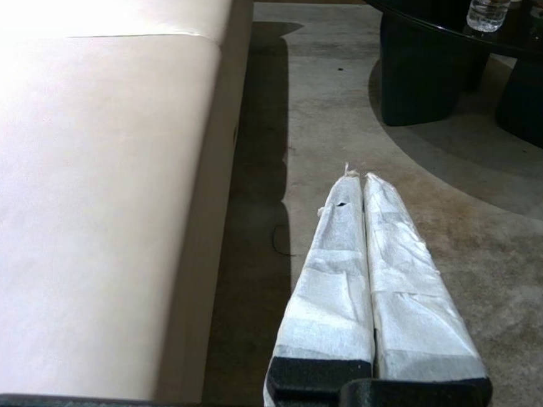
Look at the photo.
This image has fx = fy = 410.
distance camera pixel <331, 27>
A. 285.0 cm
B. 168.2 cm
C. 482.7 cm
B
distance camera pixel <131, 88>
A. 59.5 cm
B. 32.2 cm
A
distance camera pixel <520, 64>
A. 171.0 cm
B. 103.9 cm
B
